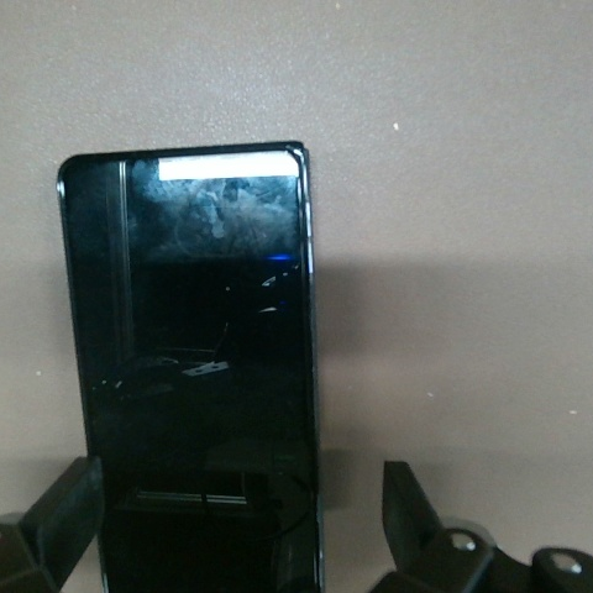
Tell me how the hand must move, in its own frame, to be at the phone seen at (x=189, y=241). [mm] Roughly is fine. Number only. Use signs: + is right and up and forward.

[-14, +79, -21]

